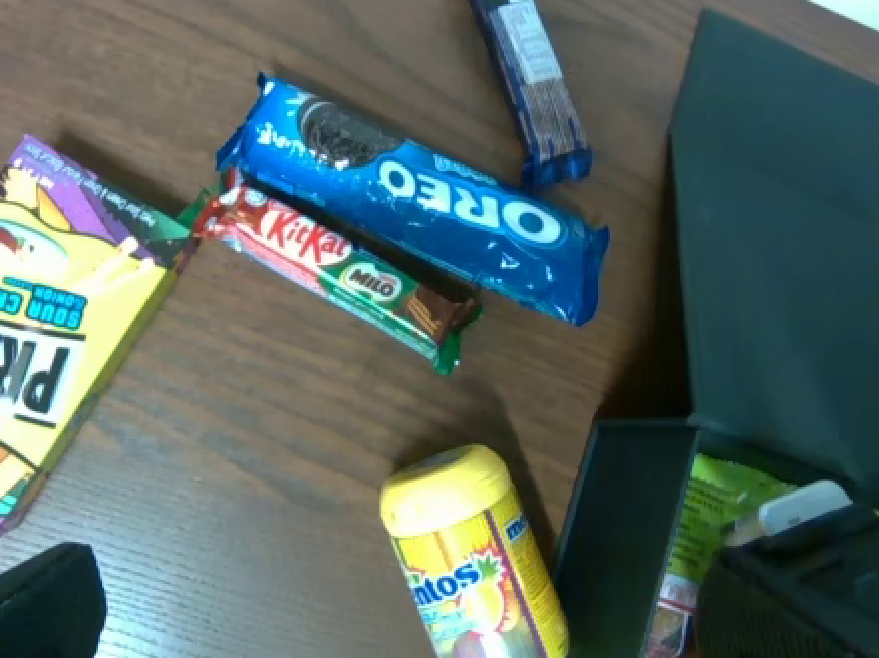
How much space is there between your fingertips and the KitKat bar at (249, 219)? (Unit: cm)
~21.9 cm
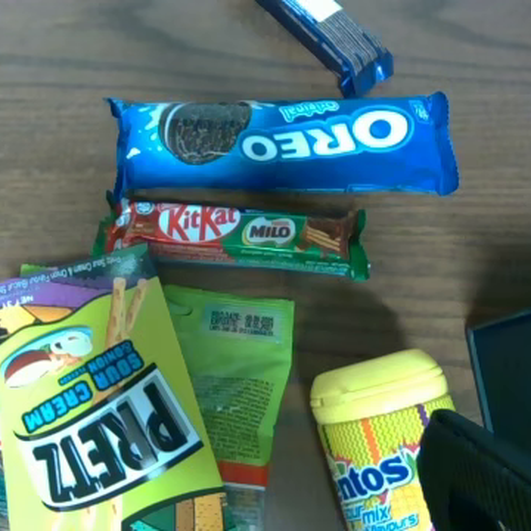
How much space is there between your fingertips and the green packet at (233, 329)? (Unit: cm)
~14.8 cm
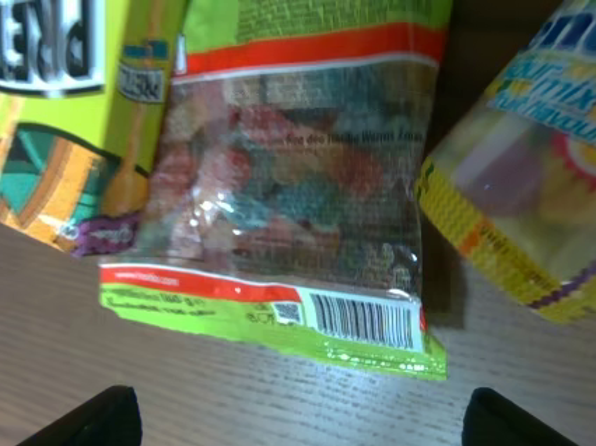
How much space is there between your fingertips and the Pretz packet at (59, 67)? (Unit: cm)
~12.1 cm
